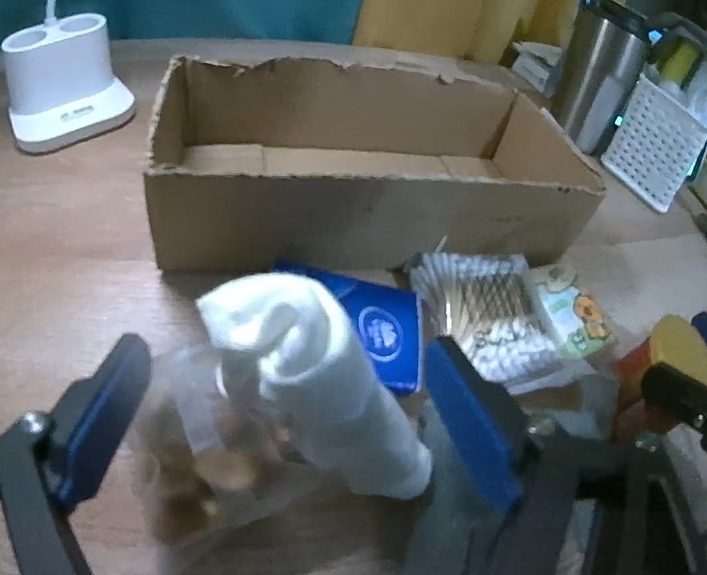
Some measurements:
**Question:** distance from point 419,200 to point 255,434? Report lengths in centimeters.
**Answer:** 11.7 cm.

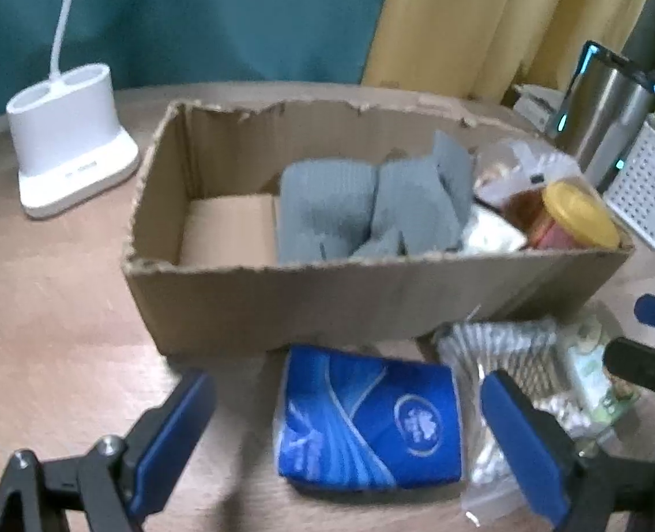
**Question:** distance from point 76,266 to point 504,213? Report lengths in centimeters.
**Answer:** 24.8 cm.

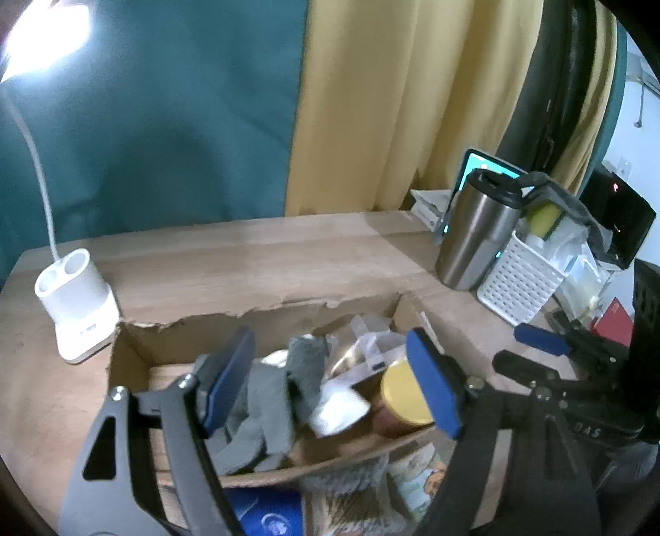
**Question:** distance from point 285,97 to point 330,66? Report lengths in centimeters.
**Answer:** 7.2 cm.

